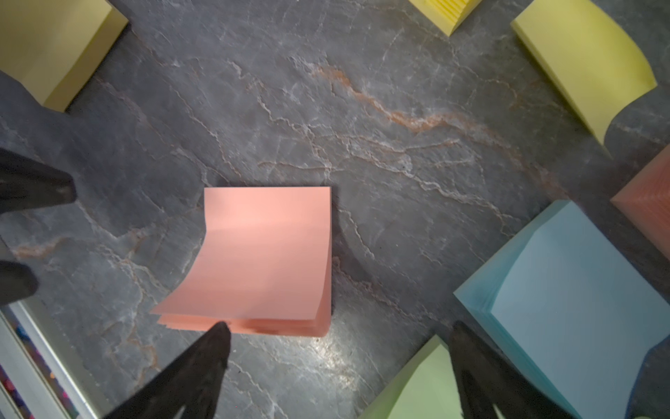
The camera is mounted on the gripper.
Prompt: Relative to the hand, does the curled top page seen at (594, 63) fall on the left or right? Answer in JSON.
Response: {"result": "right"}

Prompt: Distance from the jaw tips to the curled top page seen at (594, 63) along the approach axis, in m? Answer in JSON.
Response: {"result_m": 0.085}

